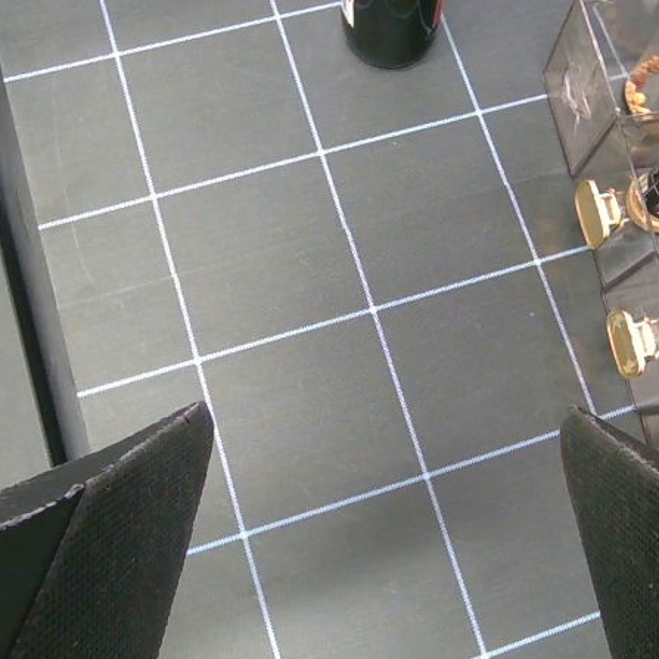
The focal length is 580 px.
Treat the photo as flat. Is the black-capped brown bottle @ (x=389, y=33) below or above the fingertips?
The black-capped brown bottle @ (x=389, y=33) appears above the fingertips in the photo.
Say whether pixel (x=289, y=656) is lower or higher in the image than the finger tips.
Pixel (x=289, y=656) is lower in the image.
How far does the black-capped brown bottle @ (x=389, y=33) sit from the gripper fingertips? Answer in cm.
Around 29.6 centimeters, I'd say.
